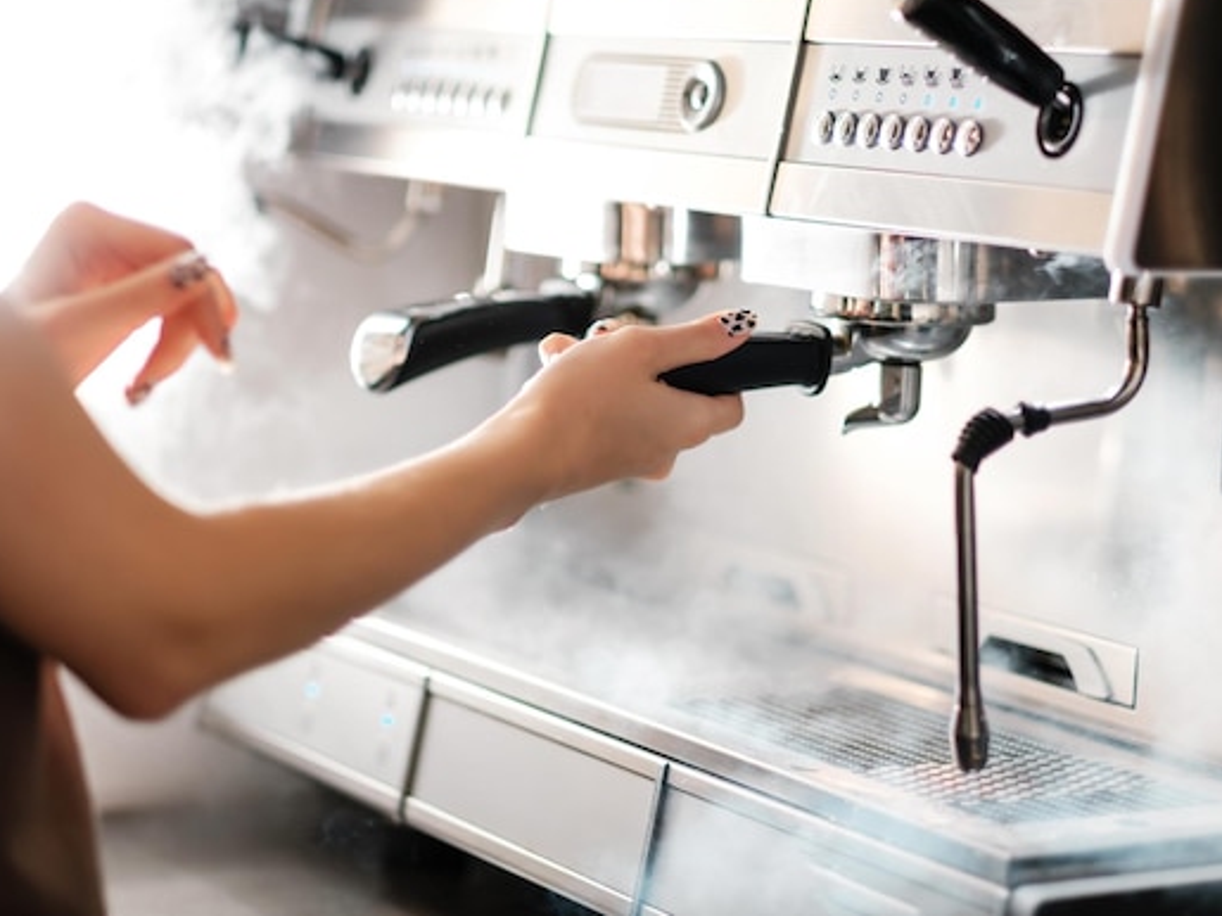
As the crow flies, the control panel located at [959, 124] to the drip tray grate located at [928, 758] is 1.2 ft.
The distance between the lens and the button panel located at [945, 117] is 5.1 ft.
The steam wand located at [966, 513] sits 5.0 ft from the camera.
The distance between the camera and the control panel located at [959, 124] comes out to 5.0 ft.
The 3D distance between the spot at [622, 164] and the button panel located at [945, 117] comes to 0.9 ft.
The distance between the camera and the drip tray grate located at [928, 758] comes out to 5.5 ft.
